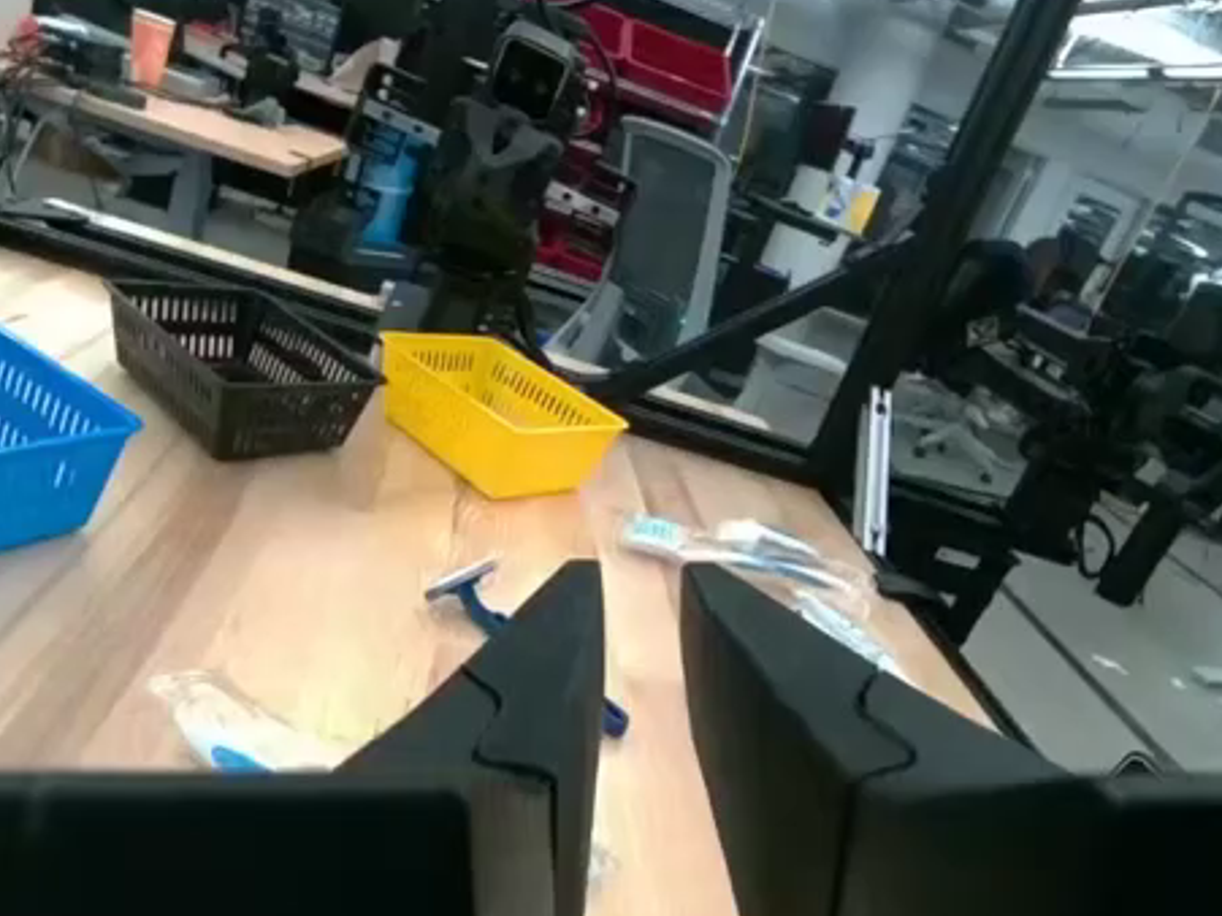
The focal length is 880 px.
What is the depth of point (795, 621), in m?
0.086
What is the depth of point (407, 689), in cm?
37.1
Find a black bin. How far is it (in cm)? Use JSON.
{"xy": [253, 353], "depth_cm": 61.6}
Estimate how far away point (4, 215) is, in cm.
69.1
